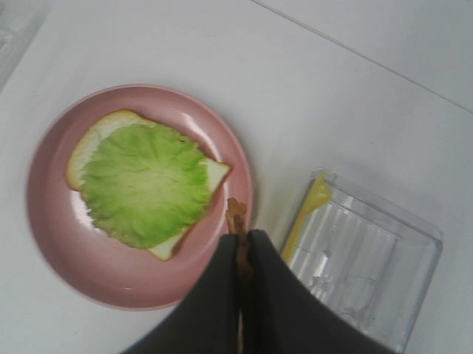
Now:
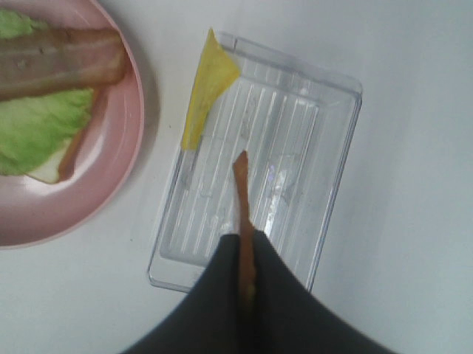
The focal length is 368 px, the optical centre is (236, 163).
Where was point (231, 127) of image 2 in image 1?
[315, 242]
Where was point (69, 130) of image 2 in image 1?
[188, 220]
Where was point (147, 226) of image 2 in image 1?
hidden
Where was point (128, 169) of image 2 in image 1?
hidden
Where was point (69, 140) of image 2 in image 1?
[185, 228]
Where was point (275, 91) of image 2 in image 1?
[359, 219]
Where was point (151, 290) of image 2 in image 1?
out of view
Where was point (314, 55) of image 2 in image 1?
[400, 194]
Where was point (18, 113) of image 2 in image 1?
[154, 200]
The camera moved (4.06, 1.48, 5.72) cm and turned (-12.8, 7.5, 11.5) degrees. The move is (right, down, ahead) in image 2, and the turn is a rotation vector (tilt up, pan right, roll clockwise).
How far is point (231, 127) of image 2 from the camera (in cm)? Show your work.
In image 1: (315, 242)
Lens distortion: small
Without the rotation = (315, 242) rotated by (12.8, -7.5, -11.5) degrees = (270, 146)
Shift in x = 270 - 231 = 39 px
Pixels from centre = 270 - 236 = 34 px
Depth = (focal length * move right - pixels from centre * move ahead) / shift = (368 * 4.06 - 34 * 5.72) / 39 = (1494.08 - 194.48) / 39 = 1299.6 / 39 = 33.3 cm
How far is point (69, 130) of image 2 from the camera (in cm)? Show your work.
In image 1: (188, 220)
Lens distortion: small
Without the rotation = (188, 220) rotated by (12.8, -7.5, -11.5) degrees = (143, 152)
Shift in x = 143 - 69 = 74 px
Pixels from centre = 143 - 236 = -93 px
Depth = (focal length * move right - pixels from centre * move ahead) / shift = (368 * 4.06 - (-93) * 5.72) / 74 = (1494.08 - (-531.96)) / 74 = 2026.04 / 74 = 27.4 cm
